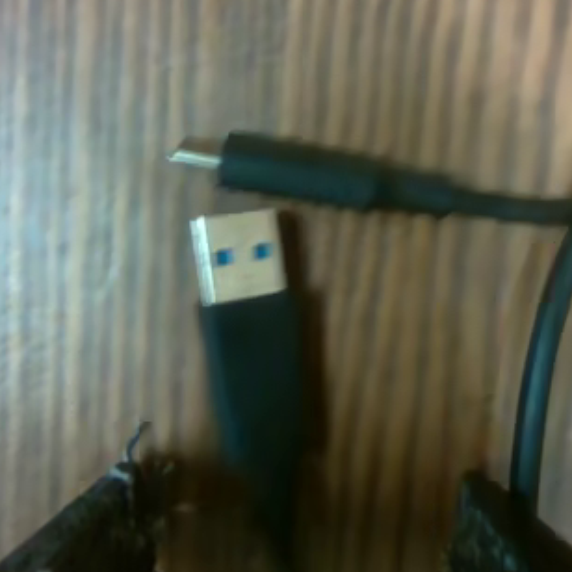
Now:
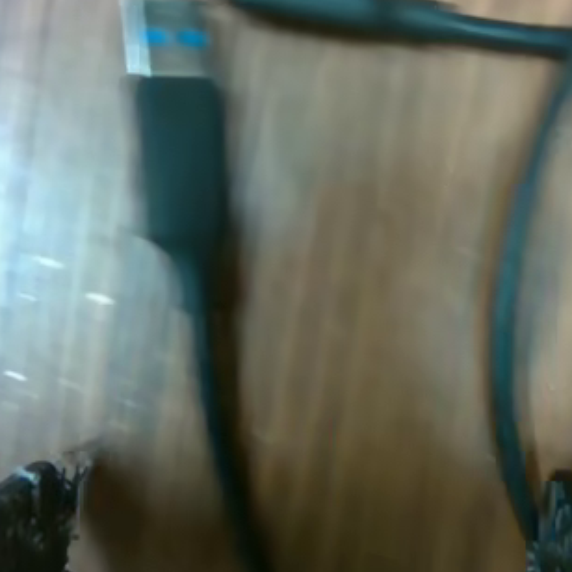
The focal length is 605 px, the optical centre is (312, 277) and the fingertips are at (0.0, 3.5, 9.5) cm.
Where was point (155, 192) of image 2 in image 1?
[237, 422]
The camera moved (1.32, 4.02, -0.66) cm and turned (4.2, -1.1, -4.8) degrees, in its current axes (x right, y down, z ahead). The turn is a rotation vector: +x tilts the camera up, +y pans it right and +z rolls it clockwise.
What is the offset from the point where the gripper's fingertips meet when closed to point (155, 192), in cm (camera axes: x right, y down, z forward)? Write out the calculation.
Match in image 1: (237, 422)
Lens distortion: small
Without the rotation = (237, 422) rotated by (-4.2, 1.1, 4.8) degrees = (233, 463)
Disparity in y = 463 − 192 = 271 px
Pixels from centre = 463 − 277 = 186 px
Depth = (focal length × move down − pixels from centre × move ahead) ÷ disparity = (605 × 4.02 − 186 × (-0.66)) ÷ 271 = (2432.1 − (-122.76)) ÷ 271 = 2554.86 ÷ 271 = 9.4 cm
Right of the camera = (x − centre x) × depth ÷ focal length = (155 − 312) × 9.4 ÷ 605 = -2.4 cm
Down from the camera = (y − centre y) × depth ÷ focal length = (192 − 277) × 9.4 ÷ 605 = -1.3 cm
Offset = (right, down, depth) − fingertips = (-2.4, -1.3, 9.4) − (0.0, 3.5, 9.5) = (-2.4, -4.8, -0.1) cm
Between the fingers? no
